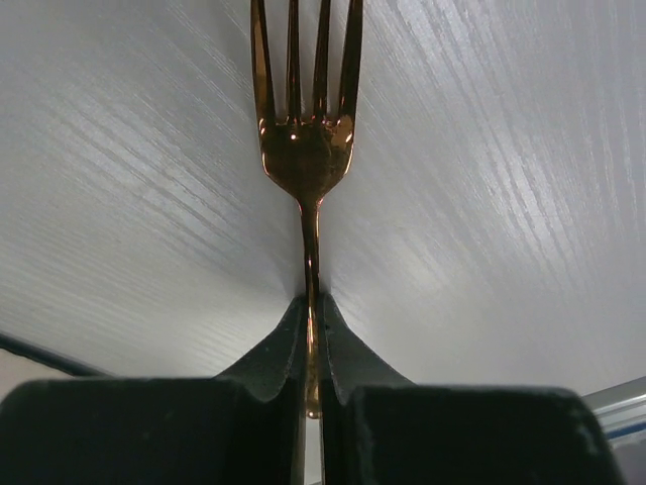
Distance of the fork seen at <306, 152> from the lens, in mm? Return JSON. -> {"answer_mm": 100}
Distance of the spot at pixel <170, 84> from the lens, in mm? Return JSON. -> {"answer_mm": 88}
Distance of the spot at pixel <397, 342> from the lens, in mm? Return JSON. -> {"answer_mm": 176}
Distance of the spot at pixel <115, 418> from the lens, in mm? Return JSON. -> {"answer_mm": 32}
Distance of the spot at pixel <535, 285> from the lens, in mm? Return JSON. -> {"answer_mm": 157}
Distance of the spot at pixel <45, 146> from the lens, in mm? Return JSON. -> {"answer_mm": 95}
